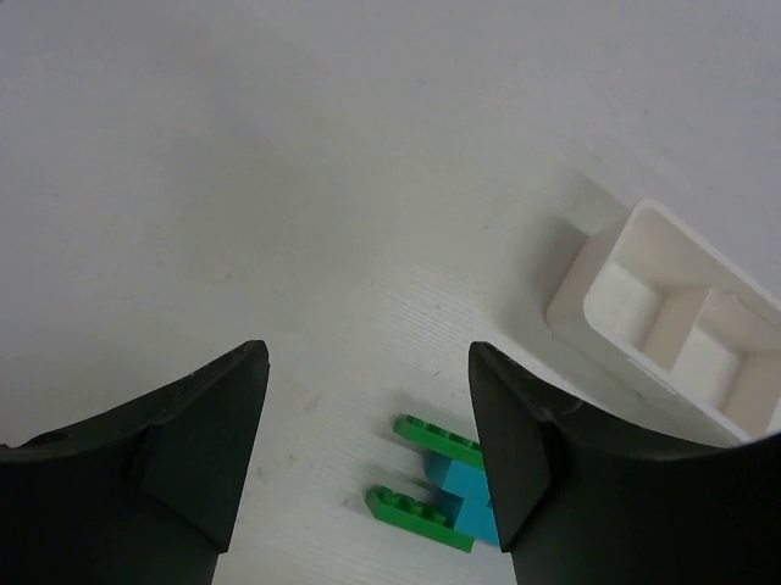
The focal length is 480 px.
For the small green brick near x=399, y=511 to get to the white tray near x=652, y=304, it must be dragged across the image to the right.
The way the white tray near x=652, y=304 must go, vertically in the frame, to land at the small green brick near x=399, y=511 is down.
